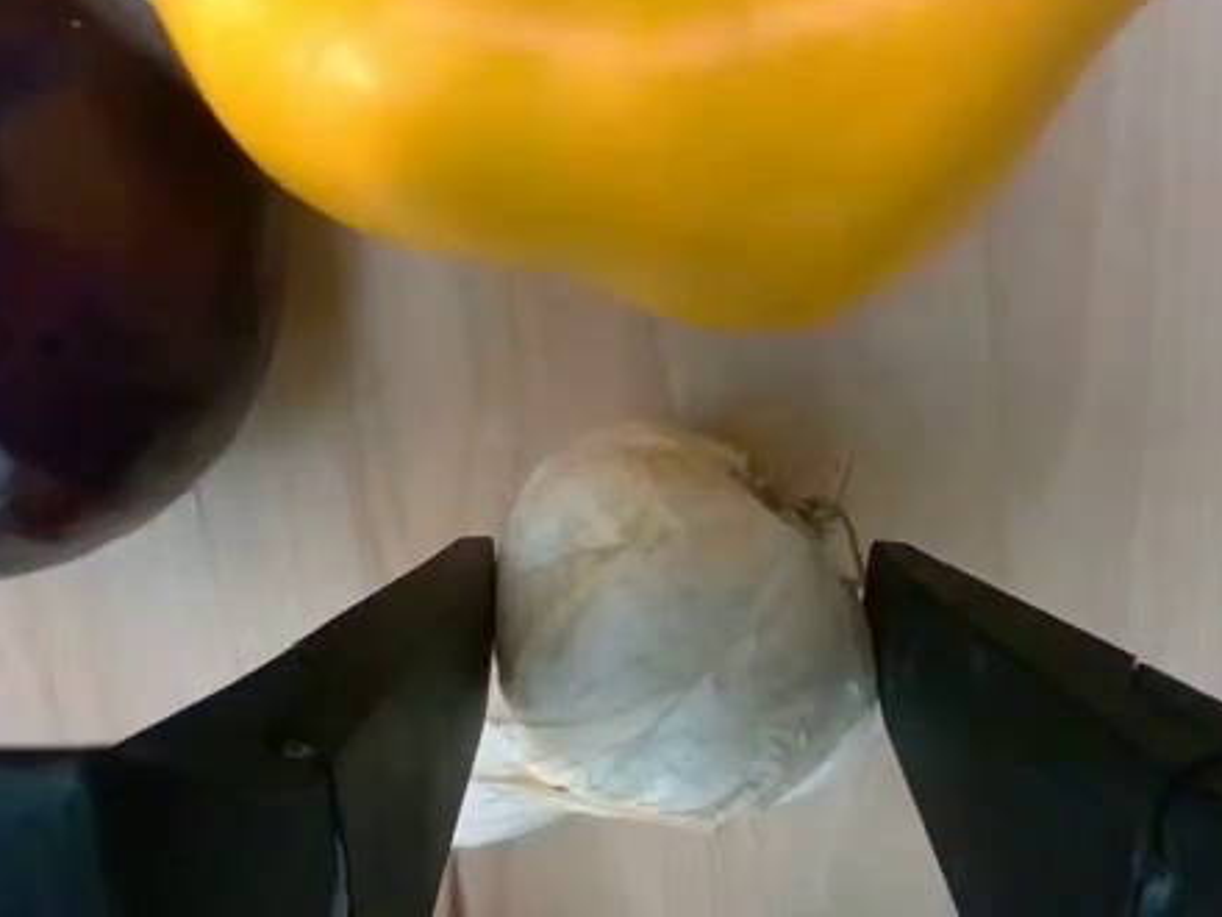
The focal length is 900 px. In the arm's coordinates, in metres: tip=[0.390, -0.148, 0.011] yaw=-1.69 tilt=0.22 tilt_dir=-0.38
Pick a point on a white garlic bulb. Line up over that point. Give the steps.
White garlic bulb: at (684, 657)
Where the gripper would land: (660, 582)
Offset right in the picture ~ 0.000 m
Offset up in the picture ~ -0.002 m
Picture right, in the arm's axes = (cos(yaw), sin(yaw)) = (cos(-1.69), sin(-1.69)) = (-0.119, -0.993)
Picture up, in the arm's axes = (-sin(yaw), cos(yaw)) = (0.993, -0.119)
Move = offset right * picture right + offset up * picture up = 0.000 * (-0.119, -0.993) + (-0.002) * (0.993, -0.119) = (-0.002, 0.000) m
Target = tip + move = (0.390, -0.148) + (-0.002, 0.000) = (0.388, -0.148) m
Distance to move = sqrt((-0.002)**2 + 0.000**2) = 0.002 m
Already lined up (within 0.02 m)? 0.002 < 0.02, so yes
